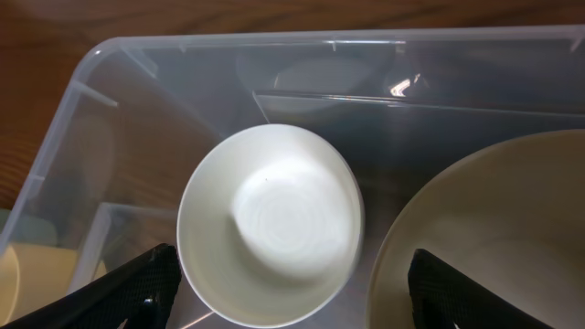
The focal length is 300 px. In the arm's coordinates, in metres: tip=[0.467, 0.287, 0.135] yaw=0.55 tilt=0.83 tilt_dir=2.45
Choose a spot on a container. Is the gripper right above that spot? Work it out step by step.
Container: pixel (411, 96)
Spot straight below the gripper: (337, 271)
Error right in the picture ≈ 0.047 m
Error up in the picture ≈ 0.079 m
Picture right, in the arm's axes = (cos(yaw), sin(yaw)) = (cos(0.55), sin(0.55)) = (0.853, 0.523)
Picture up, in the arm's axes = (-sin(yaw), cos(yaw)) = (-0.523, 0.853)
Move = error right × picture right + error up × picture up = 0.047 × (0.853, 0.523) + 0.079 × (-0.523, 0.853) = (-0.001, 0.092) m
Target = tip + move = (0.467, 0.287) + (-0.001, 0.092) = (0.466, 0.379) m
Length of the move = √((-0.001)² + 0.092²) = 0.092 m
Lined up (within 0.02 m)? 0.092 ≥ 0.02, so no
